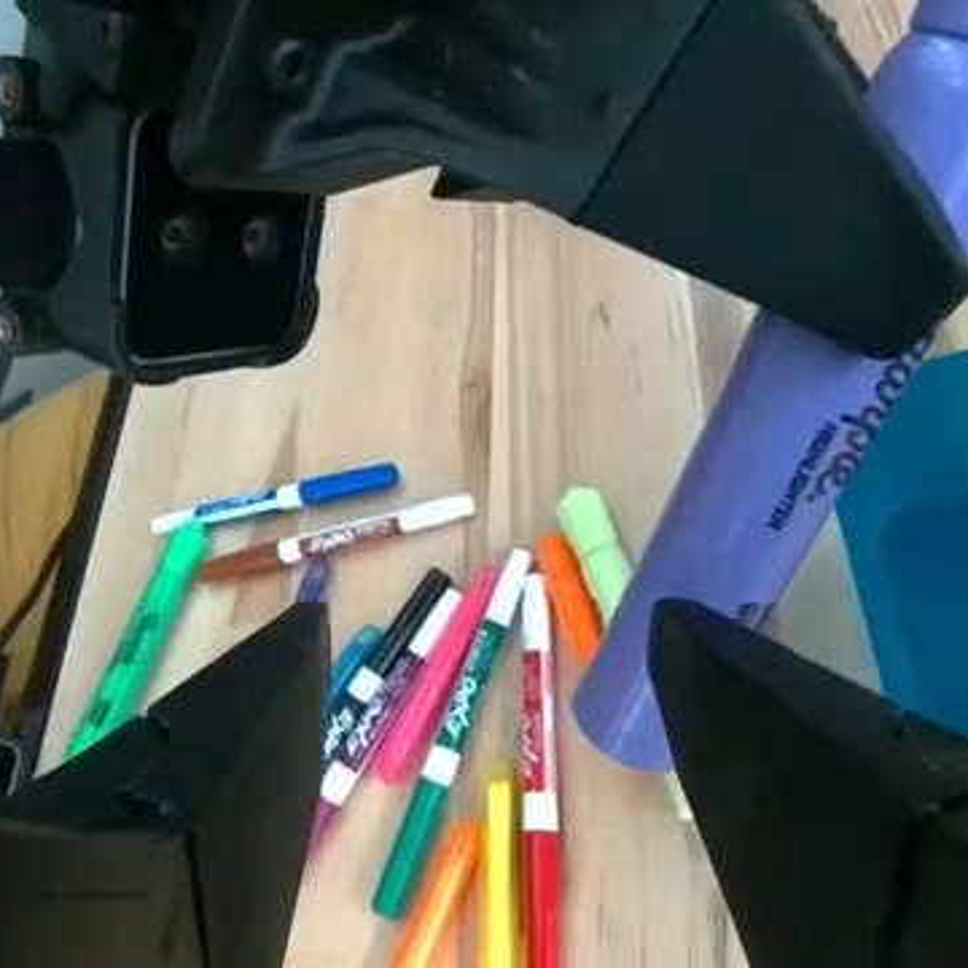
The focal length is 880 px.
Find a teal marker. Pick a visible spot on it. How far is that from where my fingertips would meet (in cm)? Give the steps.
Where the fingertips would meet: pixel (502, 633), depth ~ 10.9 cm
Teal marker: pixel (415, 837), depth ~ 29.8 cm
Forward = object depth - fingertip depth = 29.8 - 10.9 = 18.9 cm
Right of the fingertips ~ -1.1 cm
Down from the fingertips ~ 10.2 cm
Total distance = sqrt(forward**2 + right**2 + down**2) = sqrt(18.9**2 + (-1.1)**2 + 10.2**2) = 21.5 cm
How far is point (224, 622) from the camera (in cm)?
39.5
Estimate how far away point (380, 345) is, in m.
0.427
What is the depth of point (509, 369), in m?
0.383
